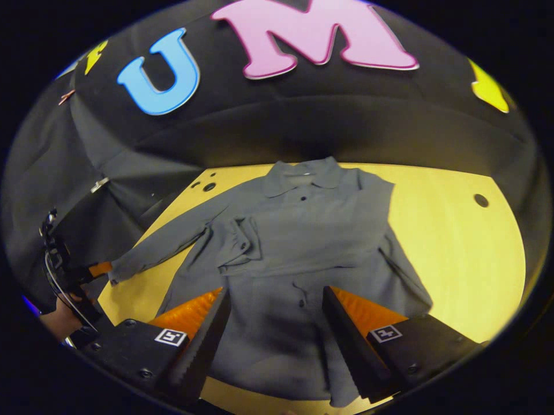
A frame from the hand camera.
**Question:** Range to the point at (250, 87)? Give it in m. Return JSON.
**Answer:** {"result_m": 0.330}

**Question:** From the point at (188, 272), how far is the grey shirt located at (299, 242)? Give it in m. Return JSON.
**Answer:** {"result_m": 0.245}

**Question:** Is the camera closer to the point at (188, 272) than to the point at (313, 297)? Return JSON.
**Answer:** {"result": false}

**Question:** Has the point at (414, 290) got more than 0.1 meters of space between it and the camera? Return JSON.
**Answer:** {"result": true}

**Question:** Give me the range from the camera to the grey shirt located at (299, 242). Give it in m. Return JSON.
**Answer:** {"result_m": 0.331}

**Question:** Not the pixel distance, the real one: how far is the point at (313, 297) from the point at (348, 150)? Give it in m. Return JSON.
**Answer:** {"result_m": 0.420}

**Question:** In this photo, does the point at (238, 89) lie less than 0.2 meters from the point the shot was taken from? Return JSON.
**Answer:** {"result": false}

